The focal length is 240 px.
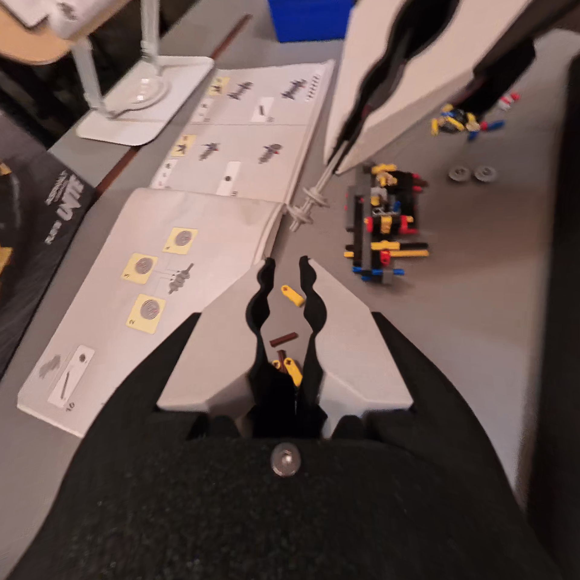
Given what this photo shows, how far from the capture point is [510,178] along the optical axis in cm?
23.9

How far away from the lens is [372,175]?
267 millimetres

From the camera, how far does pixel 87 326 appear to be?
247mm

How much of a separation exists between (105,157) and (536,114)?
1.822 ft

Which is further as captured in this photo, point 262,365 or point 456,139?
point 456,139

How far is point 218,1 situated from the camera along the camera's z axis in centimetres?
52.4

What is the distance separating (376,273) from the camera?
0.653ft

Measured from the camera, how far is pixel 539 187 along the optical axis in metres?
0.230

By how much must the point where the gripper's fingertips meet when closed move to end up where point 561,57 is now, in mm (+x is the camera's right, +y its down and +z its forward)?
(324, -264, 138)

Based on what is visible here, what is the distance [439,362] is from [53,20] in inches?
18.45

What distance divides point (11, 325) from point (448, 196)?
461mm

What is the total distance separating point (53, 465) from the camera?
20.2cm

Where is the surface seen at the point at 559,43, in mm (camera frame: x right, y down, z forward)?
(333, -305, 301)

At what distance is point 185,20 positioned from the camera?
0.514m

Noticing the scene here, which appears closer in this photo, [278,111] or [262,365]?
[262,365]

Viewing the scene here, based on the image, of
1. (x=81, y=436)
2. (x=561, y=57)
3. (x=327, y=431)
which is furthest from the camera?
(x=561, y=57)

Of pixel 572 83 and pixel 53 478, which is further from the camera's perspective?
pixel 572 83

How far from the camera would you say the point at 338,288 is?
10.9 cm

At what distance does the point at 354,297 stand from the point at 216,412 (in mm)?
68

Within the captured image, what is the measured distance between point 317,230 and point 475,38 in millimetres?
168

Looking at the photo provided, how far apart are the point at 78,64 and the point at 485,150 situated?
19.82 inches

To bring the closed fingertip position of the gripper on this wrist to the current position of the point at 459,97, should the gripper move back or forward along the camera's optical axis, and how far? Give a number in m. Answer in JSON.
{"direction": "back", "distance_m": 0.021}

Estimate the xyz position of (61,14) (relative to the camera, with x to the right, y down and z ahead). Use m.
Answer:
(-0.218, -0.263, 0.232)

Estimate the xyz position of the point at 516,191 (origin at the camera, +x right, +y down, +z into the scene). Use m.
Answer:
(0.217, -0.095, 0.233)

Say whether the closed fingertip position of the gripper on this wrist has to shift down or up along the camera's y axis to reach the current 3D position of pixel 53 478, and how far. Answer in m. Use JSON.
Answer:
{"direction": "down", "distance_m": 0.168}

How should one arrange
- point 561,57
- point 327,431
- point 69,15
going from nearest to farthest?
point 327,431, point 69,15, point 561,57

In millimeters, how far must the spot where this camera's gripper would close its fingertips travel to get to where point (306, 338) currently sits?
83
